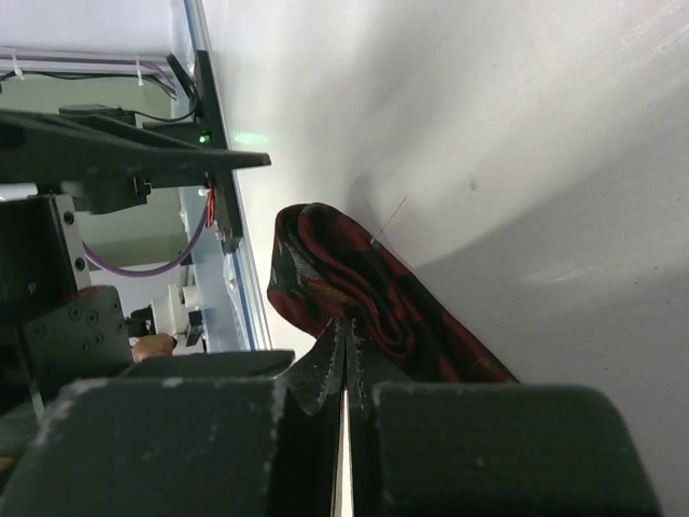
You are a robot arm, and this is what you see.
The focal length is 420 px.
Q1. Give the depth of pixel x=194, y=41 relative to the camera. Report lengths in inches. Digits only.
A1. 15.6

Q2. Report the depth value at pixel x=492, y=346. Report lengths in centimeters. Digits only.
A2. 12.5

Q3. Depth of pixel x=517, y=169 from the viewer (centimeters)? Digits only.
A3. 10.9

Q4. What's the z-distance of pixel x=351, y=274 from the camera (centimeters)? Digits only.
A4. 16.0

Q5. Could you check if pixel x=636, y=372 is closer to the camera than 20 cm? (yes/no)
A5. yes

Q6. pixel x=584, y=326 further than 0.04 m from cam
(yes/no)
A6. yes

